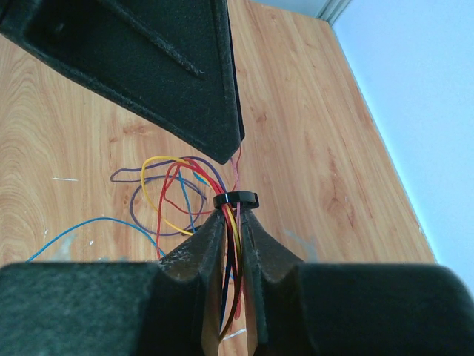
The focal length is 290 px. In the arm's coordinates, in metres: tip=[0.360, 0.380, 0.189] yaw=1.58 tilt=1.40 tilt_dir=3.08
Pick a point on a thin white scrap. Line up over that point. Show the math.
Thin white scrap: pixel (235, 333)
Where the gripper would land: (222, 214)
Gap right in the image ≈ 0.077 m
Gap up in the image ≈ -0.052 m
Image right, in the arm's axes = (cos(yaw), sin(yaw)) = (cos(1.58), sin(1.58)) = (-0.009, 1.000)
Image up, in the arm's axes = (-sin(yaw), cos(yaw)) = (-1.000, -0.009)
Move = gap right × image right + gap up × image up = 0.077 × (-0.009, 1.000) + (-0.052) × (-1.000, -0.009) = (0.051, 0.077) m
New position = tip + move = (0.360, 0.380) + (0.051, 0.077) = (0.411, 0.457) m
Distance to move = √(0.051² + 0.077²) = 0.092 m
Lined up before the move (within 0.02 m)? 0.092 ≥ 0.02, so no
